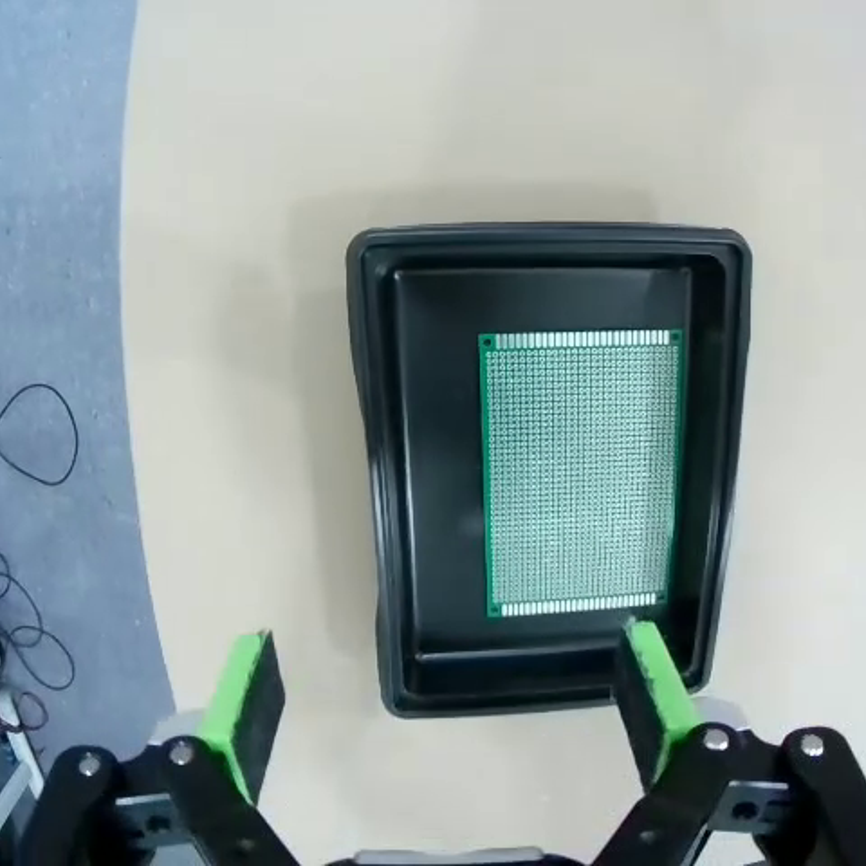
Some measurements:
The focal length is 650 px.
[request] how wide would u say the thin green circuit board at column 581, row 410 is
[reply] 7.9 cm
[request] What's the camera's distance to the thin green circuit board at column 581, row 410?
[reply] Somewhere near 24.5 cm.
